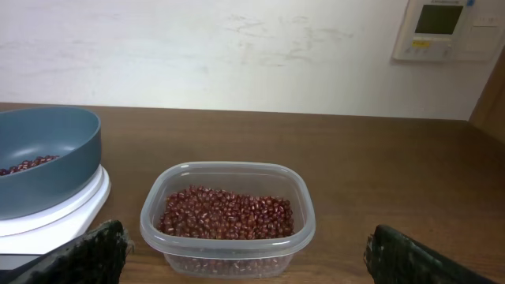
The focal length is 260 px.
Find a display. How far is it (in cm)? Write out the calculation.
Pixel: (439, 18)
Opposite edges: (419, 19), (458, 20)
Size in pixels = √((458 − 419)² + (20 − 19)²) = 39 px
Real size ≈ 7.9 cm
Distance from the camera = focal length × real size ÷ size in pixels = 260 × 7.9 ÷ 39 = 52.7 cm
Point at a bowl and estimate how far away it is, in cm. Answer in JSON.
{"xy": [43, 131], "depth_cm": 35.0}
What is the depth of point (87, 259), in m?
0.074
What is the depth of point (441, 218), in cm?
34.2
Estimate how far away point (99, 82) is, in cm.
58.9
